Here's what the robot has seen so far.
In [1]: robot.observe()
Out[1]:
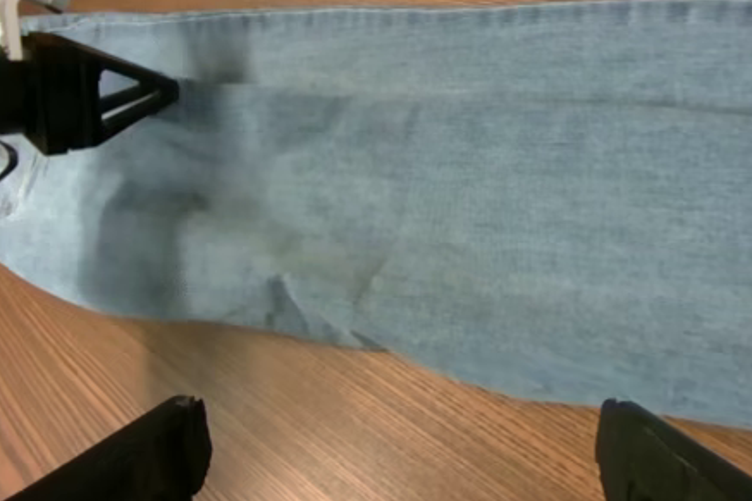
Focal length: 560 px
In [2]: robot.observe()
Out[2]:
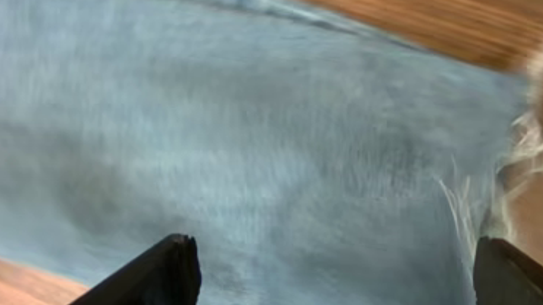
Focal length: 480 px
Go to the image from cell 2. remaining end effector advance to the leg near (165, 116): 14.8 centimetres
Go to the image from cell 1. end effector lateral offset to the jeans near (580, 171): 8.6 centimetres right
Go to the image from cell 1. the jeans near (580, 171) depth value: 27.2 centimetres
